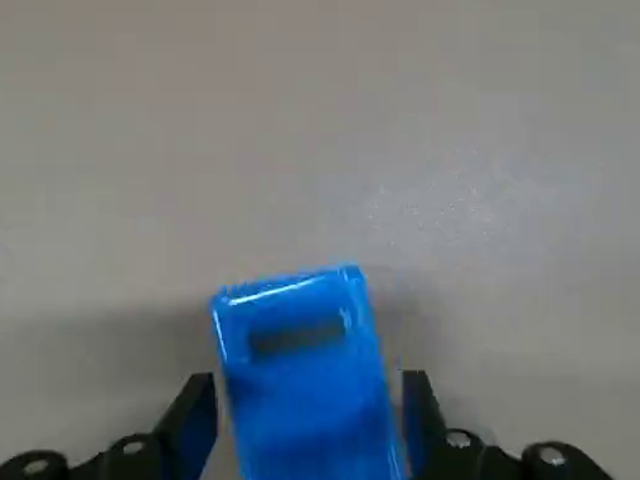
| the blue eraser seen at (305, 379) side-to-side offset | left by 2 millimeters |
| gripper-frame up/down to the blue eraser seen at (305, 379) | up by 4 millimeters |
